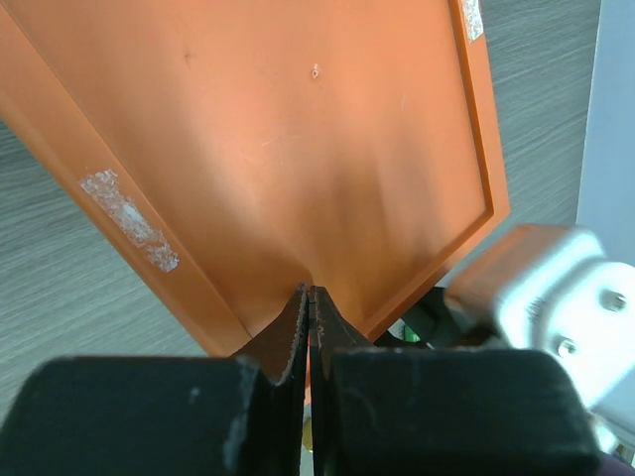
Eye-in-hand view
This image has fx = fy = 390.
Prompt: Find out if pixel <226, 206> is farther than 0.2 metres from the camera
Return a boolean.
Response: false

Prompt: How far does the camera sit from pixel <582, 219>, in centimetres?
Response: approx. 60.8 centimetres

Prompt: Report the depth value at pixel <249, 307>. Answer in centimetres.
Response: approx. 13.8 centimetres

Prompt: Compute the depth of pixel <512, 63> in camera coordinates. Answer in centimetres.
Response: approx. 39.6 centimetres

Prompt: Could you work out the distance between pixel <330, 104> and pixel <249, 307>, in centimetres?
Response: approx. 7.6 centimetres

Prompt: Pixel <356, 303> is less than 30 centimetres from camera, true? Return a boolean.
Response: true

